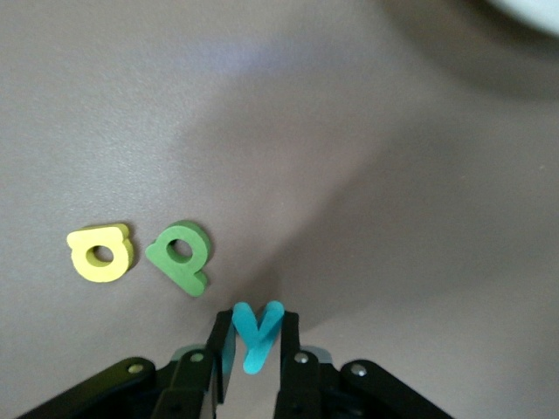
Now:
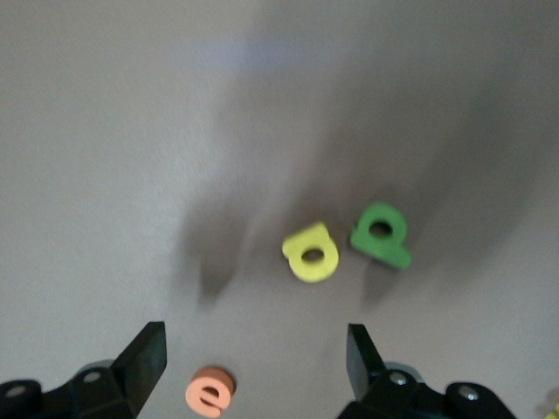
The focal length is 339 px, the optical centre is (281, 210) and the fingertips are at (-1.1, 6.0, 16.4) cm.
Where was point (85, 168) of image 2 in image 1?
out of view
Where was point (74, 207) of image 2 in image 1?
out of view
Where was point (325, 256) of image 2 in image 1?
[114, 259]
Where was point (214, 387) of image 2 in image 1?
out of view
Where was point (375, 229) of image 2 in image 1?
[177, 248]
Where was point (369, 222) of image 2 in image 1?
[169, 239]
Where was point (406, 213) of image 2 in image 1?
[216, 244]
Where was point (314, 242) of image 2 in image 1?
[105, 242]
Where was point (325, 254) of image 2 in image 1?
[114, 257]
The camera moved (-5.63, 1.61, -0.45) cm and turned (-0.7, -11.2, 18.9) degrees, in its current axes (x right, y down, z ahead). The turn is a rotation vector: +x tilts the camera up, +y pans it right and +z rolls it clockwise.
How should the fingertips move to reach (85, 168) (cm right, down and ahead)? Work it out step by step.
Match in image 1: out of view, so can't triangulate
Estimated depth: about 16.8 cm
Right of the camera = (x - centre x) * depth / focal length = (85 - 281) * 16.8 / 339 = -9.7 cm
Down from the camera = (y - centre y) * depth / focal length = (168 - 210) * 16.8 / 339 = -2.1 cm
Offset = (right, down, depth) - fingertips = (-9.7, -2.1, 16.8) - (-1.1, 6.0, 16.4) = (-8.6, -8.1, 0.4) cm
Would closing now pinch that exact spot? no
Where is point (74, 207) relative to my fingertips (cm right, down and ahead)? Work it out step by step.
Match in image 1: out of view, so can't triangulate
Estimated depth: about 17.2 cm
Right of the camera = (x - centre x) * depth / focal length = (74 - 281) * 17.2 / 339 = -10.5 cm
Down from the camera = (y - centre y) * depth / focal length = (207 - 210) * 17.2 / 339 = -0.2 cm
Offset = (right, down, depth) - fingertips = (-10.5, -0.2, 17.2) - (-1.1, 6.0, 16.4) = (-9.4, -6.2, 0.8) cm
Would closing now pinch that exact spot? no
